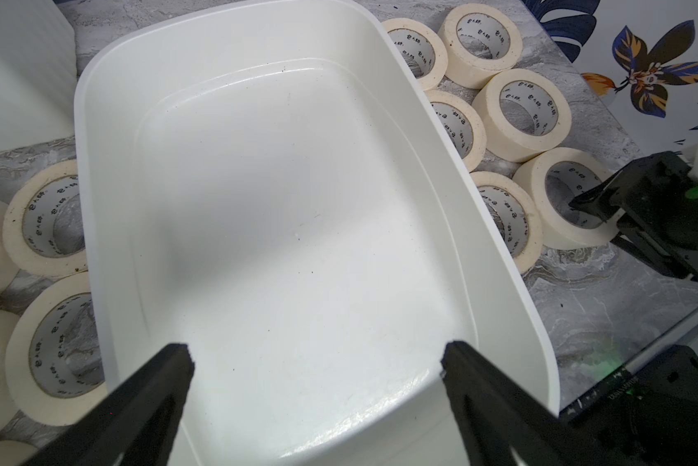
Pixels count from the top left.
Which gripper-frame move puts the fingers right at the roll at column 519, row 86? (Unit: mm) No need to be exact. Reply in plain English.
280 millimeters right, 49 millimeters up and 346 millimeters forward in the hand's frame.
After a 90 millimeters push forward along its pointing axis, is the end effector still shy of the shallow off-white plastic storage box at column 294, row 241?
Yep.
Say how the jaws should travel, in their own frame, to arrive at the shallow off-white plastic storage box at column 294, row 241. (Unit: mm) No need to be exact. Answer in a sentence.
The TCP reaches the shallow off-white plastic storage box at column 294, row 241 after a tool-frame translation of 26 millimeters left, 93 millimeters down and 204 millimeters forward.
